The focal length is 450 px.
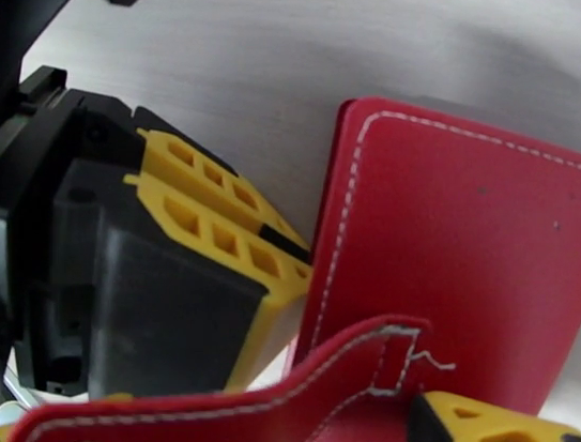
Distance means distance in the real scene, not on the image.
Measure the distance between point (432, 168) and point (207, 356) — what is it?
6.1cm

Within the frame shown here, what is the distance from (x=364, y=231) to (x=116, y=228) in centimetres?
4.7

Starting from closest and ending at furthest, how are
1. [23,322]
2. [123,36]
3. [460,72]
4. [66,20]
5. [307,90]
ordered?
[23,322], [460,72], [307,90], [123,36], [66,20]

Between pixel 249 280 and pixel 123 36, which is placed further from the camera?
pixel 123 36

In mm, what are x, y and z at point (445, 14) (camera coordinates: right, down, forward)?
(43, -56, 108)

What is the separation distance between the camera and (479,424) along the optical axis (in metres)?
0.073

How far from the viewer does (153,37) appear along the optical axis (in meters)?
0.162

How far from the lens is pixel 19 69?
0.086 meters

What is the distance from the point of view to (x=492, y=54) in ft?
0.341

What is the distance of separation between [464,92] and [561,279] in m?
0.055

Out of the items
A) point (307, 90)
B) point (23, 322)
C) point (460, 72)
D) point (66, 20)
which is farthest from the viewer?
point (66, 20)

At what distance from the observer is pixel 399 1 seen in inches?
4.49

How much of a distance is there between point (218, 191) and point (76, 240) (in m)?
0.048

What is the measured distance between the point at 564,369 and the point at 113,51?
20.6 centimetres

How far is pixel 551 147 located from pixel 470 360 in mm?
48

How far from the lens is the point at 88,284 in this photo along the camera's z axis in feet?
0.279

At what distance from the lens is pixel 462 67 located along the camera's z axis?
4.28 inches

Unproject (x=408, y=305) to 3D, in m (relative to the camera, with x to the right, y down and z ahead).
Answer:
(0.024, 0.017, 0.089)

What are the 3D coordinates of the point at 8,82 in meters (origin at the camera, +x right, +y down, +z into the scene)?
(-0.064, -0.031, 0.083)

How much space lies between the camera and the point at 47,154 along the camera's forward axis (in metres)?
0.080

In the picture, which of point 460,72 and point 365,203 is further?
point 460,72

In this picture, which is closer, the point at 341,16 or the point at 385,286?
the point at 385,286

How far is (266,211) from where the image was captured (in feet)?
0.440
